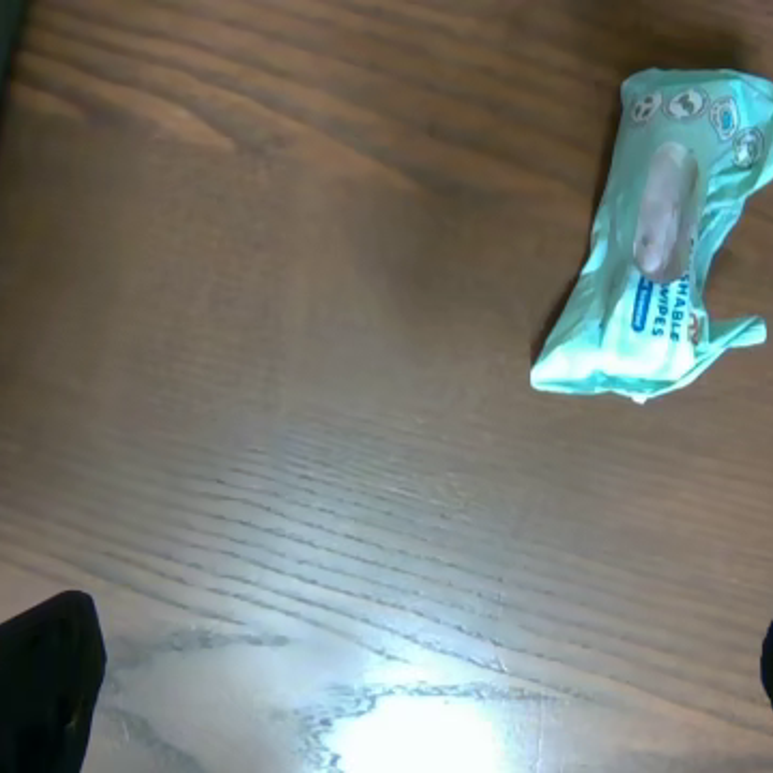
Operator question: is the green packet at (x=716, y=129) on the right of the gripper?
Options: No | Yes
Yes
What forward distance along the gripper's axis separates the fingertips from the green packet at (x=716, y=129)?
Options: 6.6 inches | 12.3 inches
6.6 inches
